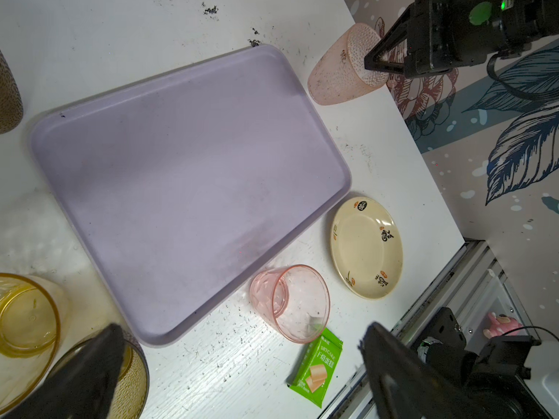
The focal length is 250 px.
Lateral avoidance of the green snack packet located at (311, 381): which direction should the gripper move? left
To get the lilac tray located at (194, 167) onto the green snack packet located at (311, 381), is the required image direction down or up? down
Which way should the gripper move sideways to line up with the cream plate located at (365, 238), left or right? right
Left or right: which way does the green snack packet located at (311, 381) travel to reach the lilac tray located at (194, 167) in this shot? left
When the green snack packet located at (311, 381) is moved to the cream plate located at (365, 238), is the motion up or down in the image? up
